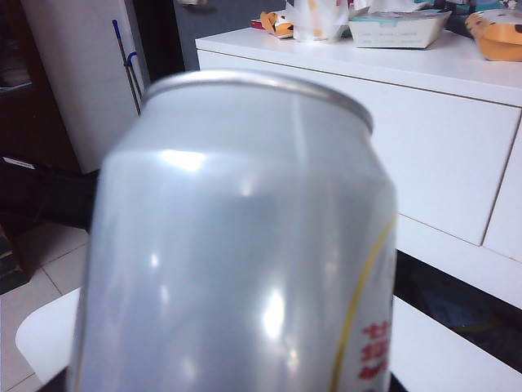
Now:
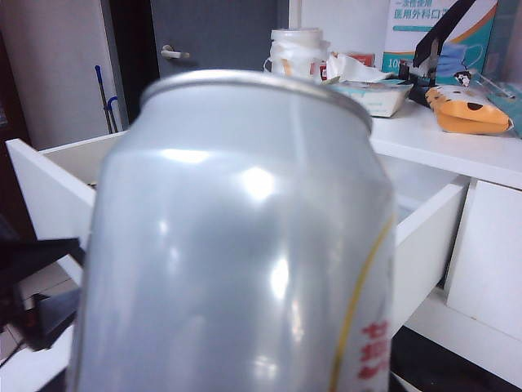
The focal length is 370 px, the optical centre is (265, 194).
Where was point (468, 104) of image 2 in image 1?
[516, 27]
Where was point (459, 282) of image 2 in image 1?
[499, 222]
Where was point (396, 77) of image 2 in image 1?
[431, 6]
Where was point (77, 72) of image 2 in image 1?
[94, 28]
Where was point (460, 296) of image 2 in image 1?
[499, 236]
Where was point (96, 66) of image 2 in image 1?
[113, 21]
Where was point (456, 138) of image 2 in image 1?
[500, 66]
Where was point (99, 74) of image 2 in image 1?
[116, 29]
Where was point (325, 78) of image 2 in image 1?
[353, 9]
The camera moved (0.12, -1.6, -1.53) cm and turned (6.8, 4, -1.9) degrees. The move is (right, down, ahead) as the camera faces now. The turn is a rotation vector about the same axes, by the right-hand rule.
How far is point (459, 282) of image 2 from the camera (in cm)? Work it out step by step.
Same point in image 1: (499, 222)
Lens distortion: small
Corrected for the turn = (499, 222) rotated by (-6.8, -4, 1.9) degrees = (466, 272)
Disparity in y = 272 - 282 = -10 px
Pixels from centre = 272 - 194 = 78 px
Depth = (focal length * move down - pixels from centre * move ahead) / disparity = (370 * (-1.6) - 78 * (-1.53)) / (-10) = (-592 - (-119.34)) / (-10) = -472.66 / (-10) = 47.3 cm
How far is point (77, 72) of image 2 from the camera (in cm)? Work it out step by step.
Same point in image 1: (94, 28)
Lens distortion: small
Corrected for the turn = (94, 28) rotated by (-6.8, -4, 1.9) degrees = (75, 68)
Disparity in y = 68 - 72 = -4 px, too small to triangulate
Depth ≈ 204.4 cm
